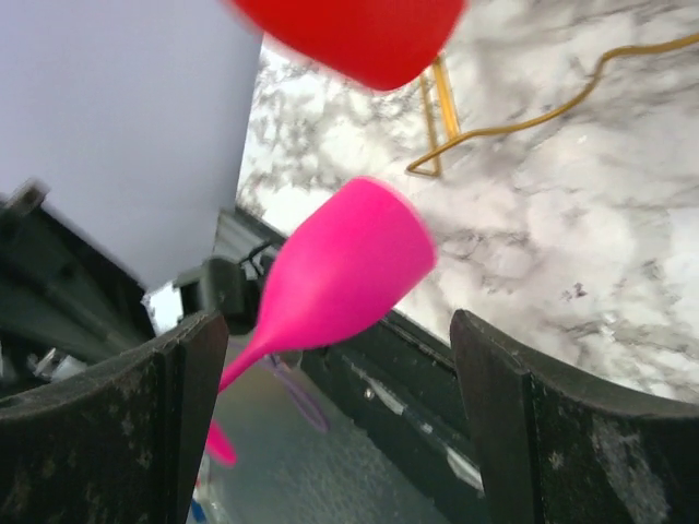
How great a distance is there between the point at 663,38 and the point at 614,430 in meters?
0.306

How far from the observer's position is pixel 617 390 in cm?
7.8

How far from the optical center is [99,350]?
22.2cm

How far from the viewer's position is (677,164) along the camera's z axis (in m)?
0.255

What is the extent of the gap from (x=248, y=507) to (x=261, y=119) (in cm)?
63.4

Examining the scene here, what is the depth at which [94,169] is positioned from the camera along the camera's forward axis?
2.120 ft

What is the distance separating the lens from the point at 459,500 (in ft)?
1.230

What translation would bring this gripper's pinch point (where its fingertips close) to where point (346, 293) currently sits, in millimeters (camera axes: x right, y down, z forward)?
(2, -4, 89)

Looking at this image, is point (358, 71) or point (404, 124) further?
point (404, 124)

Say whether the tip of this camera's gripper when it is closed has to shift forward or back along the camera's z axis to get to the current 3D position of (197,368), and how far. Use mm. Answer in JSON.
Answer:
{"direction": "back", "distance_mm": 27}

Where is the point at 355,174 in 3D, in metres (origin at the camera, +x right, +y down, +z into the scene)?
(0.003, -0.104, 0.491)

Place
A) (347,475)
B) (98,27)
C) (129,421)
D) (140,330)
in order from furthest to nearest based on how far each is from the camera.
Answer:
(98,27)
(347,475)
(140,330)
(129,421)

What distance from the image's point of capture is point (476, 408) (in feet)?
0.384

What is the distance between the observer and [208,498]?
83.9 cm

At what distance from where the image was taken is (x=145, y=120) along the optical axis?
66.1 centimetres

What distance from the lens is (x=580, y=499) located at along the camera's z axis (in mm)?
66

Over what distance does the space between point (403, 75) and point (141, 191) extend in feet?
2.088

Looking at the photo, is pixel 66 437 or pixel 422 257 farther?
pixel 422 257

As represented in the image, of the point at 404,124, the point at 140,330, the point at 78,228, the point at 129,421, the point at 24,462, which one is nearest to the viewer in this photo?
the point at 24,462

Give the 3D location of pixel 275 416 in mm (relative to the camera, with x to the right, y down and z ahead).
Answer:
(-114, 224, 630)

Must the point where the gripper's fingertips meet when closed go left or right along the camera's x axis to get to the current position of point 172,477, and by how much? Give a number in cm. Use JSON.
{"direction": "left", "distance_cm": 3.9}

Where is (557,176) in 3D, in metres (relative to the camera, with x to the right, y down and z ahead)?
(0.150, -0.065, 0.312)

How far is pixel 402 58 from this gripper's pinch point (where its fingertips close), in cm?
10.8

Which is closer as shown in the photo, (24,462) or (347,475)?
(24,462)

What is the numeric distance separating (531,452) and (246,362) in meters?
0.188

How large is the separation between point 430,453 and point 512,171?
26.5 cm

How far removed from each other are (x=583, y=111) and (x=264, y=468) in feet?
2.077
